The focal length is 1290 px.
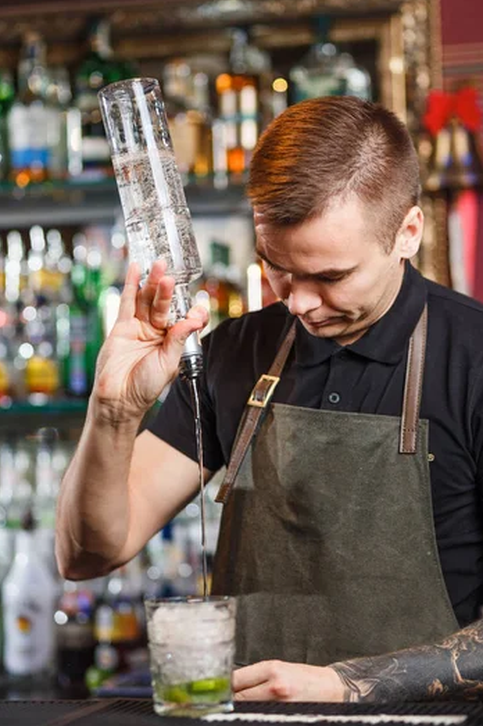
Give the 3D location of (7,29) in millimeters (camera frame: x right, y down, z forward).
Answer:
(-641, -913, 3516)

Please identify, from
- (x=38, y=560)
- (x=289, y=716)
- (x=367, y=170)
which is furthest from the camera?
(x=38, y=560)

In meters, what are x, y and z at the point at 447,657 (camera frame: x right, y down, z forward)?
(0.26, 0.37, 1.65)

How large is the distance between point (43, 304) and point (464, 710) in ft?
7.57

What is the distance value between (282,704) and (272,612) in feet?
1.45

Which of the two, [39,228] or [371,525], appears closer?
[371,525]

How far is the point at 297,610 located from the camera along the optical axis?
1840 mm

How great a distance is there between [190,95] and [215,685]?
231cm

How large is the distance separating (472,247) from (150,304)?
1.83 meters

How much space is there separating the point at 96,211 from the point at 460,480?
1941 millimetres

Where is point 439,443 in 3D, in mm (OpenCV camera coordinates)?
(279, 114, 1824)

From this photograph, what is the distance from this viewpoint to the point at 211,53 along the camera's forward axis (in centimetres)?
350

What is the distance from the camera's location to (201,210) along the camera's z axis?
3482 millimetres

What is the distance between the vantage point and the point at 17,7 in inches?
136

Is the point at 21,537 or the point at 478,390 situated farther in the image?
the point at 21,537

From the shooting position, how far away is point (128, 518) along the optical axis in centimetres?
186

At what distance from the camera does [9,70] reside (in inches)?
142

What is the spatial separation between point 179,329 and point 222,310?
176 cm

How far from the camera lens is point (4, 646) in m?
3.33

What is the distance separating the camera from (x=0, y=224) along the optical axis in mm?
3616

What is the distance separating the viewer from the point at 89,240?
140 inches

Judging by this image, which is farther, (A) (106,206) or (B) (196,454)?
(A) (106,206)

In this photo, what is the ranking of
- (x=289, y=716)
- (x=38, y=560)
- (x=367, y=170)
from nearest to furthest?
1. (x=289, y=716)
2. (x=367, y=170)
3. (x=38, y=560)
